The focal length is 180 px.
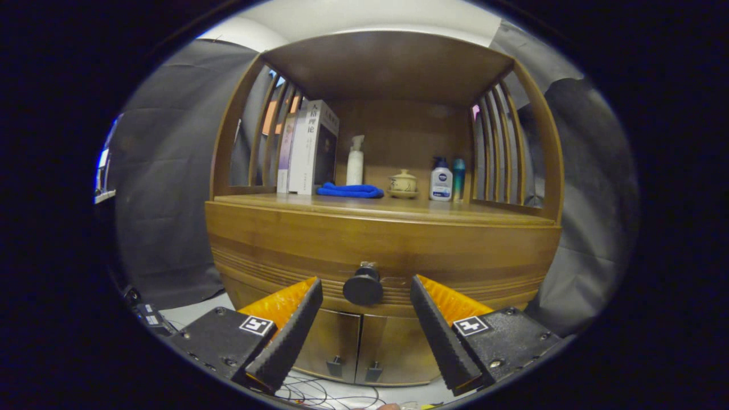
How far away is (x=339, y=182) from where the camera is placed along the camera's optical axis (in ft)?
1.777

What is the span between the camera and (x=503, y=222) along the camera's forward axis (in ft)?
0.533

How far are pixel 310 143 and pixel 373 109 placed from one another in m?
0.267

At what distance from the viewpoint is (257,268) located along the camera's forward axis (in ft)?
0.652

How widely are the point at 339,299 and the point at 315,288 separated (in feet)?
0.248

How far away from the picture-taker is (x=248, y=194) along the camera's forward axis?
0.300 m

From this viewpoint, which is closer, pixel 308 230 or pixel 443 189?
pixel 308 230

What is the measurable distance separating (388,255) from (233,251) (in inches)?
8.69

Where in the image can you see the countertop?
(398, 207)

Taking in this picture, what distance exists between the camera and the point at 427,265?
6.75 inches

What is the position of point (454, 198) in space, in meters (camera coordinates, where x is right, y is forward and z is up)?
(0.238, 0.479, 0.028)

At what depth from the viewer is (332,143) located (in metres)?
0.489

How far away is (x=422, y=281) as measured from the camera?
0.138 metres

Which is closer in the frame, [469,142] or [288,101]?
[288,101]

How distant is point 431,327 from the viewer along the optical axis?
8.3 centimetres

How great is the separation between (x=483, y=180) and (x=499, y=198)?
0.358 ft

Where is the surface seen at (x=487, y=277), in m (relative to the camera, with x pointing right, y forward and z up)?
(0.136, 0.163, -0.093)

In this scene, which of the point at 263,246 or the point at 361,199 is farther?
the point at 361,199
